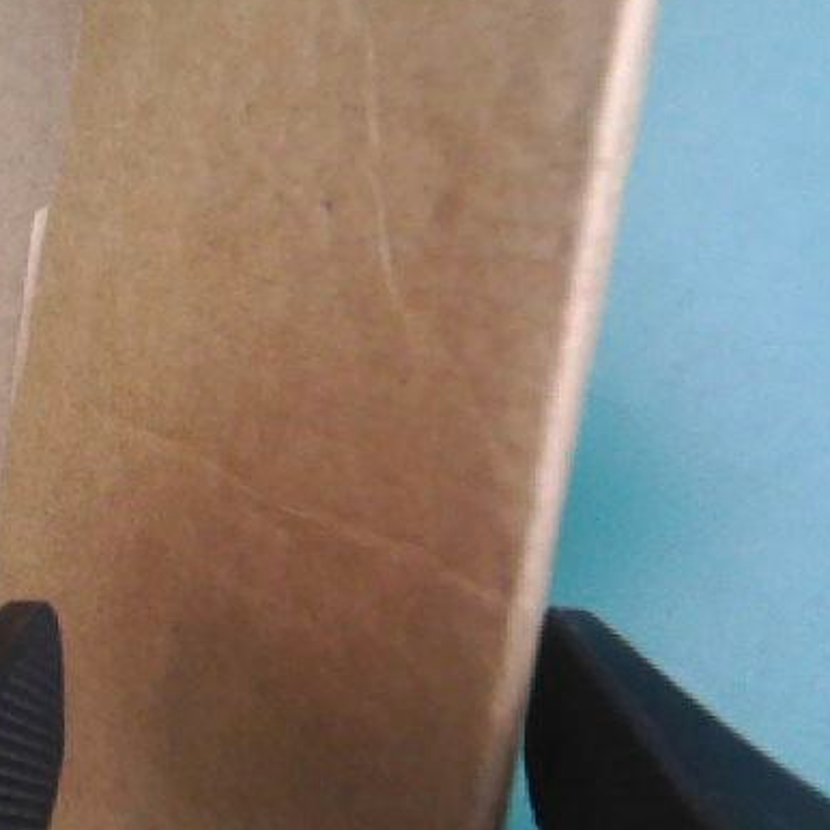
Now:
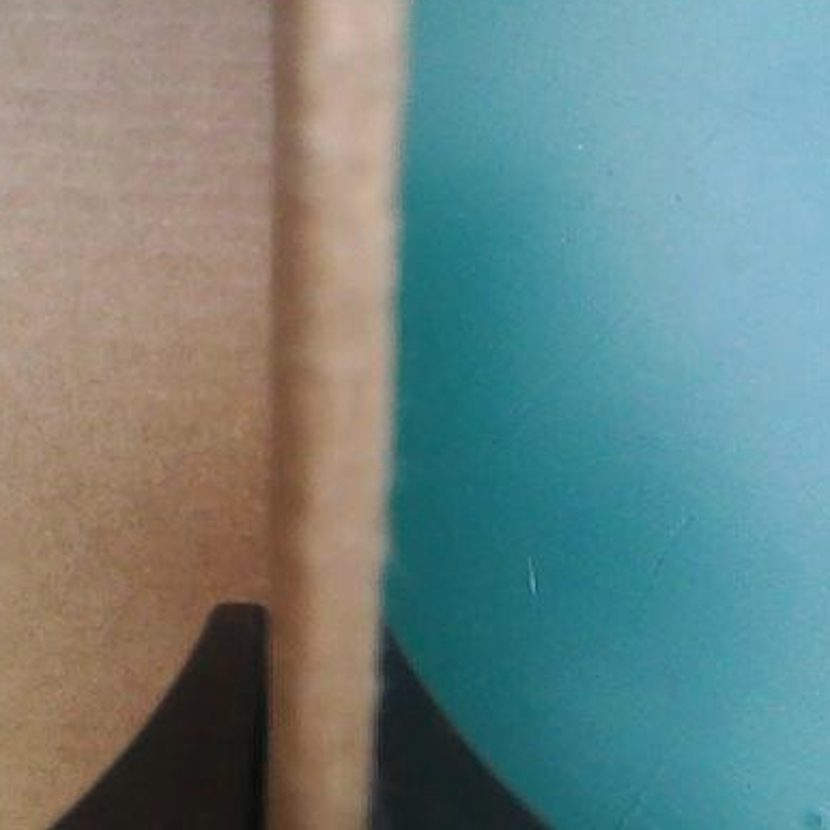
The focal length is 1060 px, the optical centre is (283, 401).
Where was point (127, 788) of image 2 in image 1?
on the gripper
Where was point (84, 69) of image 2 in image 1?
out of view
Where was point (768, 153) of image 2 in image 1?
out of view
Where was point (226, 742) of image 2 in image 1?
on the gripper
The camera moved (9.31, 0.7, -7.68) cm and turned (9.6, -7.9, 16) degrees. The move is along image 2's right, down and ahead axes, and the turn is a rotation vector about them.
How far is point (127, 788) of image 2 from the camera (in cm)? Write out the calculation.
Same point in image 1: it moves with the camera, so can't triangulate
Estimated depth: about 8.1 cm
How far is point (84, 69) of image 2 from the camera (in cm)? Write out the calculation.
Same point in image 1: out of view, so can't triangulate
Estimated depth: about 14.9 cm
